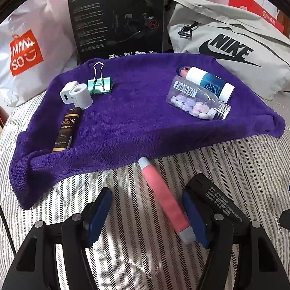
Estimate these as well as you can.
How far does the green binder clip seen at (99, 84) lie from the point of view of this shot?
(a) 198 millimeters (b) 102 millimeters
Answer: (a) 198 millimeters
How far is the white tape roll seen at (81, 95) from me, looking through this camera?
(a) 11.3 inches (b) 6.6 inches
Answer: (b) 6.6 inches
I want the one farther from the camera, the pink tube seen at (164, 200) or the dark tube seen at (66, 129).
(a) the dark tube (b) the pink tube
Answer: (a) the dark tube
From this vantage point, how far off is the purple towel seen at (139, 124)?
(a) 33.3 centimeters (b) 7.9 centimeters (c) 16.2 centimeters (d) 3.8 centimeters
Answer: (c) 16.2 centimeters
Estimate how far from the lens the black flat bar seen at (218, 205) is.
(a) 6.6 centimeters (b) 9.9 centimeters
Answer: (b) 9.9 centimeters
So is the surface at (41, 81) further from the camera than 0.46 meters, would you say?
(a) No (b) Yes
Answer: (a) No
